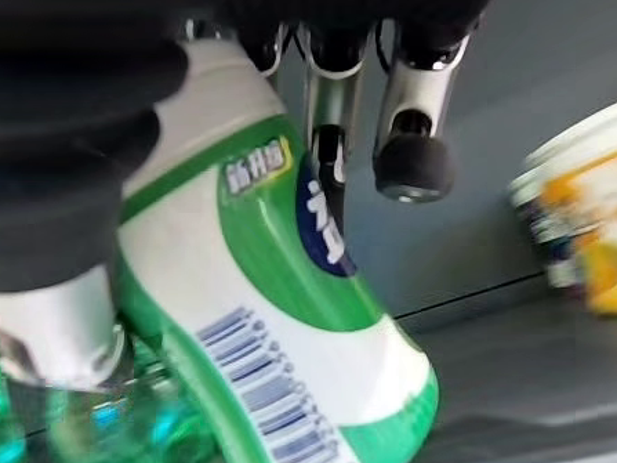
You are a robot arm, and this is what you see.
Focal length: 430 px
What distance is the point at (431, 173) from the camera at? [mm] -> 117 mm.
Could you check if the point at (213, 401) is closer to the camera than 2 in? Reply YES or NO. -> NO.
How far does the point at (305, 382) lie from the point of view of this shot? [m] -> 0.084 m.
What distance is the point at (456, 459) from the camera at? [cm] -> 9.1 cm.
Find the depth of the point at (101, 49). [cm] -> 5.0 cm.
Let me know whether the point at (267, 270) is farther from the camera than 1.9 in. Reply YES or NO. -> YES.
